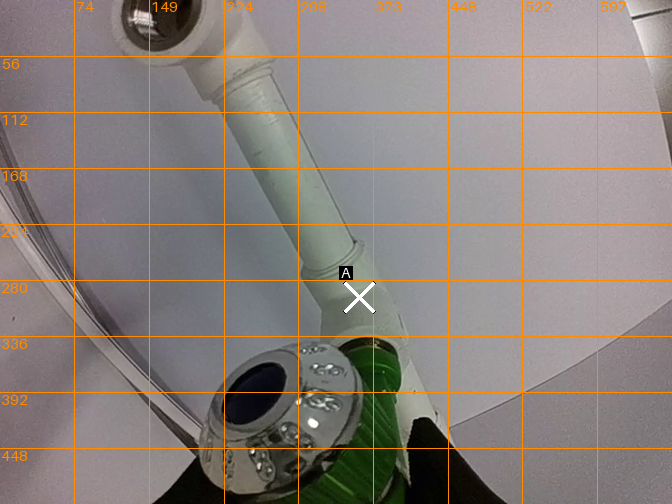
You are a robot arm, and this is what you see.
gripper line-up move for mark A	right: 11 mm and up: 3 mm
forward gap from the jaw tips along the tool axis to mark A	67 mm
